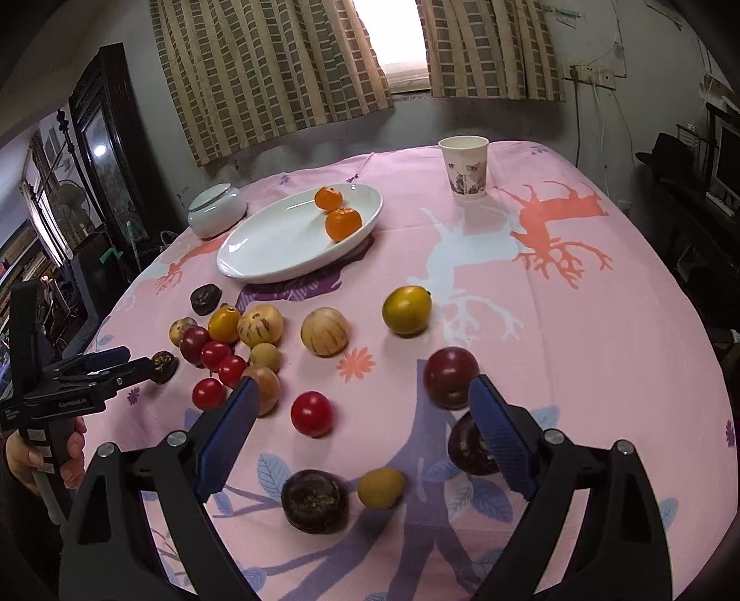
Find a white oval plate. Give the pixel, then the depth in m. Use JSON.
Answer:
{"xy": [259, 259], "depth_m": 0.390}

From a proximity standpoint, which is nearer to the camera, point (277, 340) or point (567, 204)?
point (277, 340)

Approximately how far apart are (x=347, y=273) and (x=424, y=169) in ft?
0.977

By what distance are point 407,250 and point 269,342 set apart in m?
0.181

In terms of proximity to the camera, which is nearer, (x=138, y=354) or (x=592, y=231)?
(x=592, y=231)

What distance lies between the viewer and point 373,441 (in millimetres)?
177

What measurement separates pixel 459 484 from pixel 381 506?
0.160ft

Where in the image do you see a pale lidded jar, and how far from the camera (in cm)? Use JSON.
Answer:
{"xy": [216, 211], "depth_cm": 50.6}

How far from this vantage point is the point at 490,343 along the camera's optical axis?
8.07 inches

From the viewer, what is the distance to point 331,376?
22.5cm

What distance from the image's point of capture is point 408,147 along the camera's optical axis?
0.980 meters

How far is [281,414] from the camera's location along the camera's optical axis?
20.7 cm

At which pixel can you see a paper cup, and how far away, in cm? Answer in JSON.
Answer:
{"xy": [465, 167], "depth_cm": 33.8}

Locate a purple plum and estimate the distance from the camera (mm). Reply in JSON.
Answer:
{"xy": [451, 377], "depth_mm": 164}

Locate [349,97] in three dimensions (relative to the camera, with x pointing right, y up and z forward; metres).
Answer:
(-0.059, 0.697, 0.789)

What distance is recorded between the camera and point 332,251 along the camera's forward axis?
0.300m

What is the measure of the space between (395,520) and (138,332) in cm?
45.1

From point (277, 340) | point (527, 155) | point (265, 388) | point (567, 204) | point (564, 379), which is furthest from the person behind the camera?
point (527, 155)

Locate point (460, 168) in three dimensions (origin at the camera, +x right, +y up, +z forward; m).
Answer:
(0.128, 0.181, 0.343)

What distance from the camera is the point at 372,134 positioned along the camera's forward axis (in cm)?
96.9

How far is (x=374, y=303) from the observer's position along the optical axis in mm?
273
